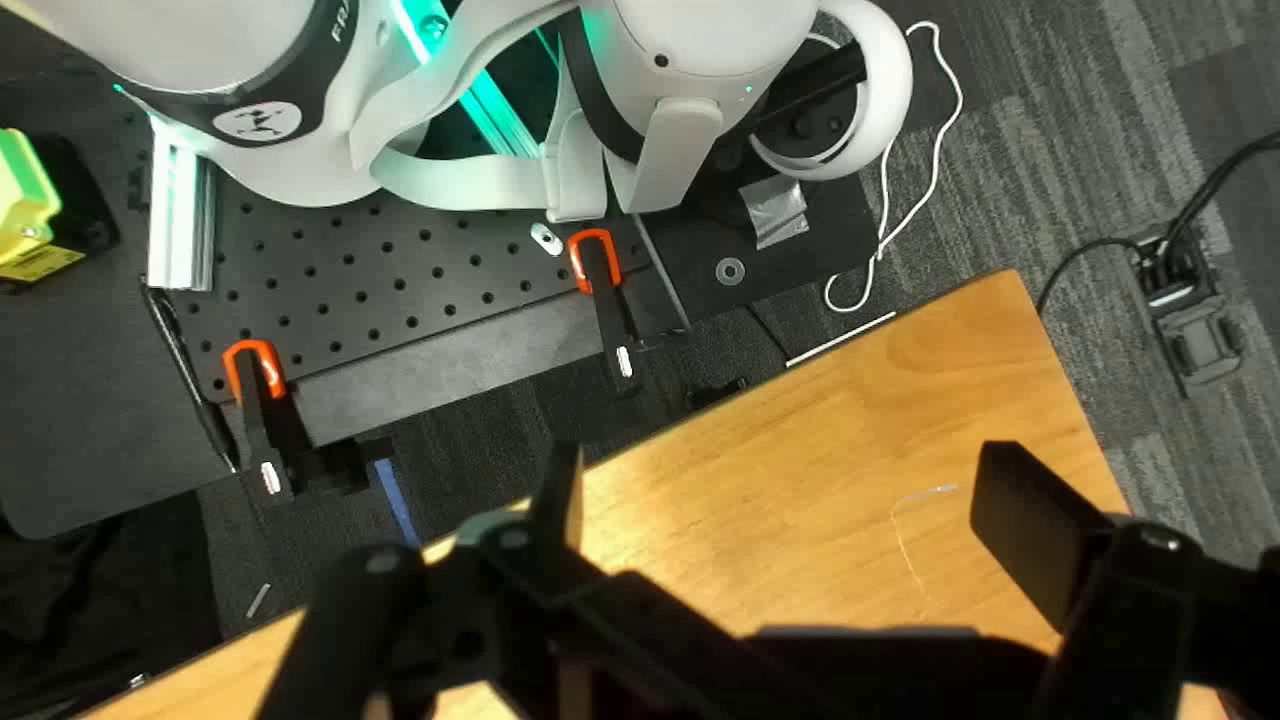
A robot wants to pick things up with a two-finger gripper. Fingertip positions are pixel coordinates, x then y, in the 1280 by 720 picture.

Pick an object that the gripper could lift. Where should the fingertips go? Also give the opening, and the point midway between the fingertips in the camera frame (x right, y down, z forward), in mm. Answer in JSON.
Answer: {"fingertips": [[586, 367], [686, 272]], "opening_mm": 89, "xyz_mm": [-4, -28, 472]}

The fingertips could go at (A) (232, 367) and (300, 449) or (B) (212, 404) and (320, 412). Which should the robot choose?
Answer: B

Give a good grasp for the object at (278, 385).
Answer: [[233, 447], [320, 404]]

